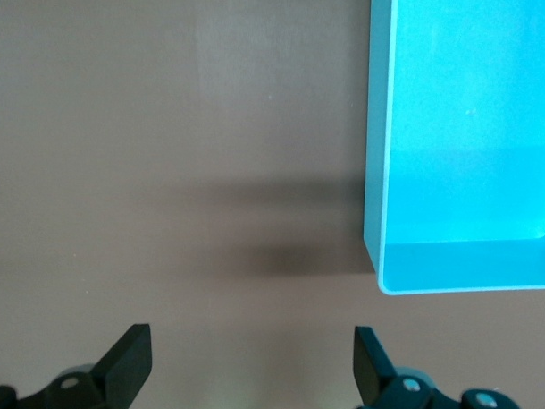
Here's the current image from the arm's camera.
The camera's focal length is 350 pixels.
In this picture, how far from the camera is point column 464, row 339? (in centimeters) The camera is 44.6 centimeters from point column 464, row 339.
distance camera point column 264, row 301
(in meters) Approximately 0.436 meters.
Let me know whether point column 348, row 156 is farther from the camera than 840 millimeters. no
